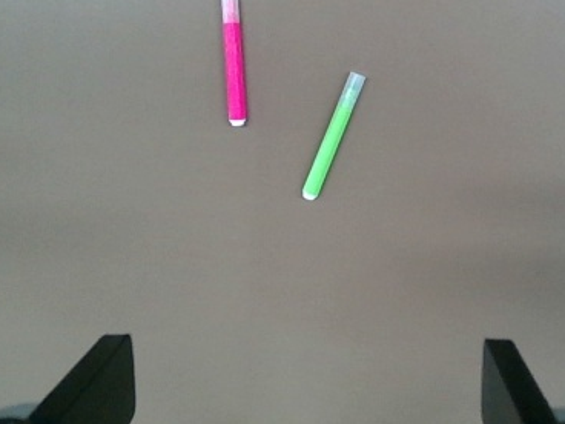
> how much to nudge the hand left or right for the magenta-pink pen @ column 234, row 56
left 3.9 in
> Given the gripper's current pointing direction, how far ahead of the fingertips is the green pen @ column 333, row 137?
about 16.4 in
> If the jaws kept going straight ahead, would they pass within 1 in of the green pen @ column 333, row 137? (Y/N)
Y
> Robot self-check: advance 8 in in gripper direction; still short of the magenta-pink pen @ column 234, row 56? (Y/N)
Y
